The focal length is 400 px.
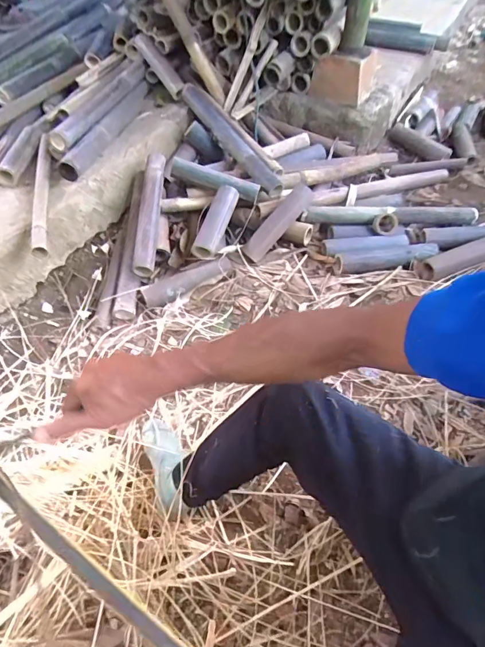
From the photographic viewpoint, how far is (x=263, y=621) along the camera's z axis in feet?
2.607

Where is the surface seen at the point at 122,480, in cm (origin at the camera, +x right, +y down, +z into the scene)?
(-28.0, 36.8, 94.6)

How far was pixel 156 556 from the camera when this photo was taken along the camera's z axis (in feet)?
2.827

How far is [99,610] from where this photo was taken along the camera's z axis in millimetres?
801

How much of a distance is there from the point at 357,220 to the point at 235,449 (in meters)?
1.083

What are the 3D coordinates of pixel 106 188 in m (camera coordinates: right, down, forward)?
(-0.486, -0.484, 1.451)

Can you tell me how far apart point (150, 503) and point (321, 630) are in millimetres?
436

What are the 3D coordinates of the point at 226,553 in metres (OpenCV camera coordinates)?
(-0.034, 0.497, 0.873)

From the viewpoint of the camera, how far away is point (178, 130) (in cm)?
171.6

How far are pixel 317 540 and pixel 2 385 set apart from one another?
3.114 feet

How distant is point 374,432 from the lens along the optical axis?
617 mm

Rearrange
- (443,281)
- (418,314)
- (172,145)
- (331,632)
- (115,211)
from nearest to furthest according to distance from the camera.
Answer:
(418,314), (331,632), (443,281), (115,211), (172,145)

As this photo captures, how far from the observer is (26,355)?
1.223m

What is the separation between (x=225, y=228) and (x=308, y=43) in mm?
880

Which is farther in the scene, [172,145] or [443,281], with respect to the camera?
[172,145]

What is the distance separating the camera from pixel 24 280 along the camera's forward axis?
130.3cm

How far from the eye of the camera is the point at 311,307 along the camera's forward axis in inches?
52.65

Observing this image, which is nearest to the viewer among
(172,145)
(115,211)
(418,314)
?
(418,314)

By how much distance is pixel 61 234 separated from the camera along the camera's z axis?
1.370 meters

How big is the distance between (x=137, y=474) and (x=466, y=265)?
125.1cm

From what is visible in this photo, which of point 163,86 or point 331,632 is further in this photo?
point 163,86

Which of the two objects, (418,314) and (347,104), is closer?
(418,314)

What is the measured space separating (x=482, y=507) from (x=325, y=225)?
4.081ft
